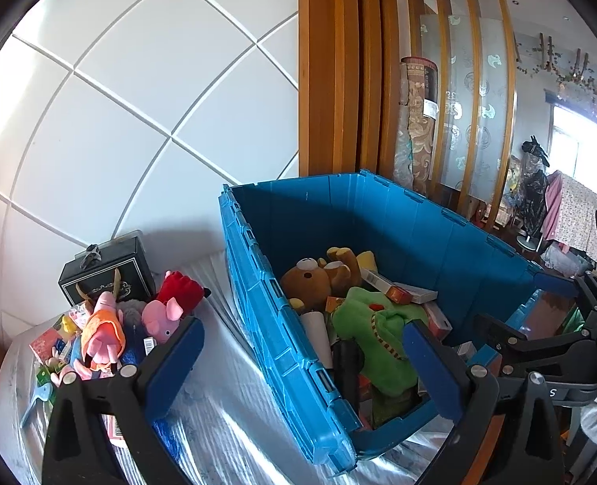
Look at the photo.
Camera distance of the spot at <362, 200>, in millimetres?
671
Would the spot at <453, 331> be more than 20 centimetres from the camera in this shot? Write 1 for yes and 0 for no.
1
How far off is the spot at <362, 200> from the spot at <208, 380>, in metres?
0.605
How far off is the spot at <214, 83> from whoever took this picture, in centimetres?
59.8
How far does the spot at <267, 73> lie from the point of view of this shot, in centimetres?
67.6
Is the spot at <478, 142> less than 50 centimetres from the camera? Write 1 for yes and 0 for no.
0
